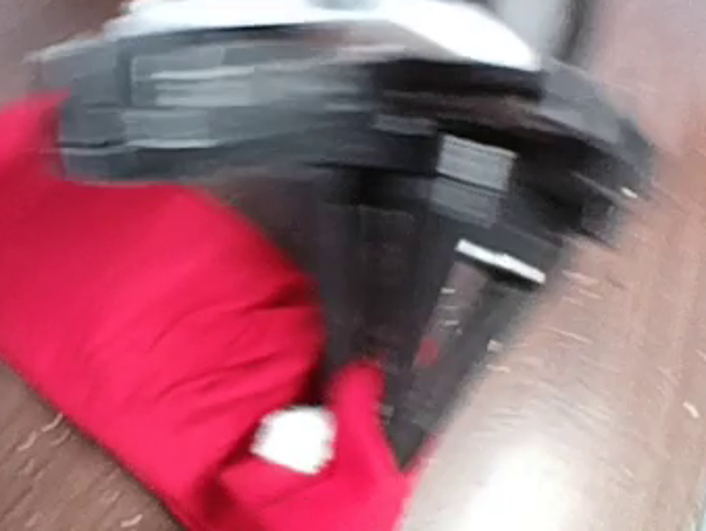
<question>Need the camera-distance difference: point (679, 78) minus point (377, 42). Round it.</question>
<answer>9 inches.</answer>
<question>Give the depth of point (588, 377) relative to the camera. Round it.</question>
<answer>9 inches.</answer>
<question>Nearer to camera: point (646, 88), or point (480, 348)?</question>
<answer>Point (480, 348).</answer>
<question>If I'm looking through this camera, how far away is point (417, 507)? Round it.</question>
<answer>8 inches.</answer>
